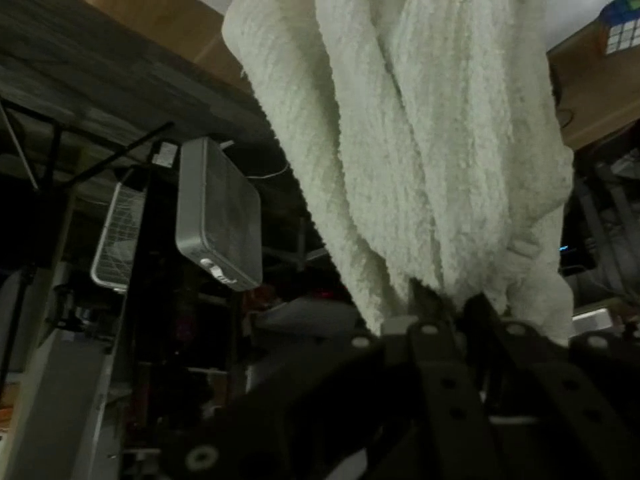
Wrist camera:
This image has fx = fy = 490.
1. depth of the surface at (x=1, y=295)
2.0 m
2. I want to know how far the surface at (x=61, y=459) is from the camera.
1.8 m
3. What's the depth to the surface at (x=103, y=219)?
2.6 m
